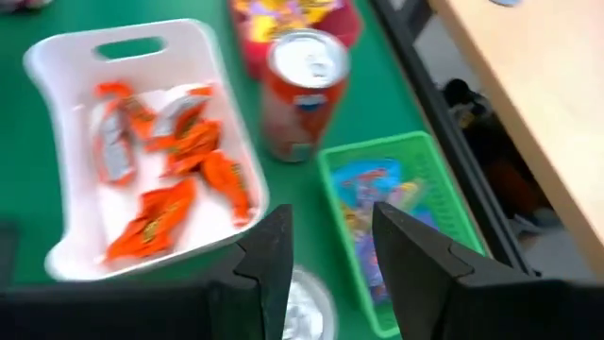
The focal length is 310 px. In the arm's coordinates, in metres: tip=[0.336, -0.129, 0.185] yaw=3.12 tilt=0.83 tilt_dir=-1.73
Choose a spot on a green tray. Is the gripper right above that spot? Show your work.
Green tray: pixel (410, 147)
Going straight down, the gripper lands at: (281, 278)
Gap right in the image ~ 0.116 m
Gap up in the image ~ 0.118 m
Image right, in the arm's axes = (cos(yaw), sin(yaw)) = (cos(3.12), sin(3.12)) = (-1.000, 0.022)
Image up, in the arm's axes = (-sin(yaw), cos(yaw)) = (-0.022, -1.000)
Move = gap right * image right + gap up * image up = 0.116 * (-1.000, 0.022) + 0.118 * (-0.022, -1.000) = (-0.119, -0.115) m
Goal = tip + move = (0.336, -0.129) + (-0.119, -0.115) = (0.217, -0.244) m
Distance to move = sqrt((-0.119)**2 + (-0.115)**2) = 0.165 m
Lined up (within 0.02 m)? 0.165 >= 0.02, so no
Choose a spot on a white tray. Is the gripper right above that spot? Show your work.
White tray: pixel (66, 66)
Going straight down, the gripper lands at: (281, 278)
Gap right in the image ~ -0.193 m
Gap up in the image ~ 0.157 m
Image right, in the arm's axes = (cos(yaw), sin(yaw)) = (cos(3.12), sin(3.12)) = (-1.000, 0.022)
Image up, in the arm's axes = (-sin(yaw), cos(yaw)) = (-0.022, -1.000)
Move = gap right * image right + gap up * image up = -0.193 * (-1.000, 0.022) + 0.157 * (-0.022, -1.000) = (0.190, -0.161) m
Goal = tip + move = (0.336, -0.129) + (0.190, -0.161) = (0.526, -0.290) m
Distance to move = sqrt(0.190**2 + (-0.161)**2) = 0.249 m
Lined up (within 0.02 m)? 0.249 >= 0.02, so no
